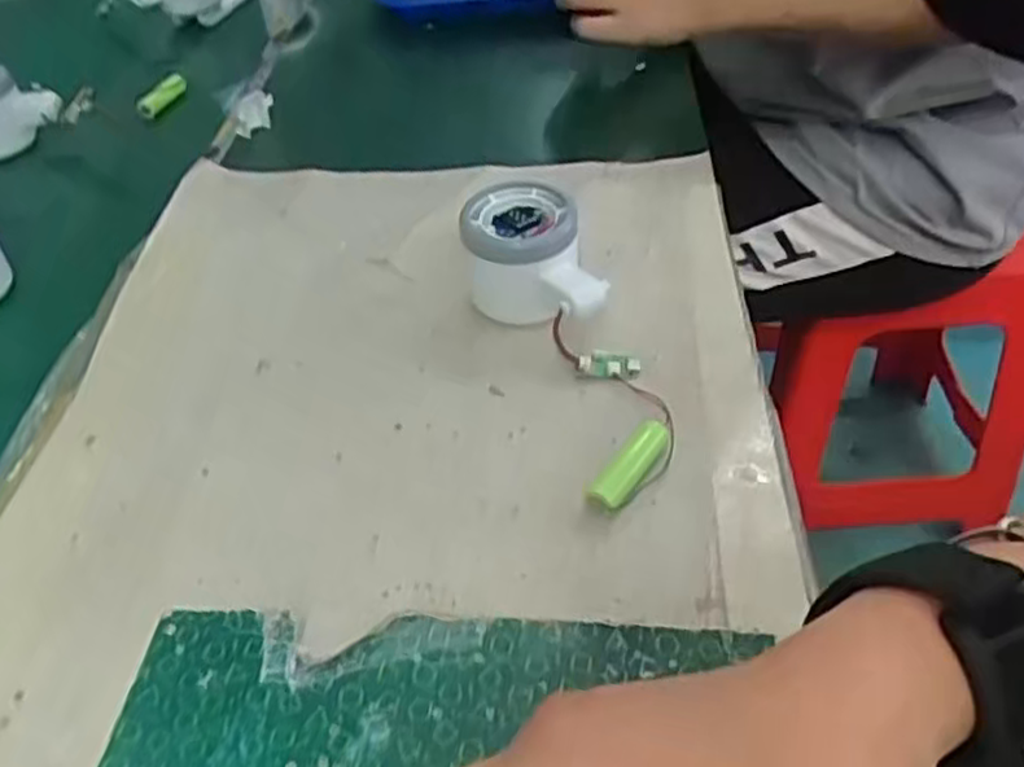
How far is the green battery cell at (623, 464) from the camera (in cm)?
36.1
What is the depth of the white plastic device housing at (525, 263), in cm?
43.7
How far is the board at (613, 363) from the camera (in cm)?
41.0
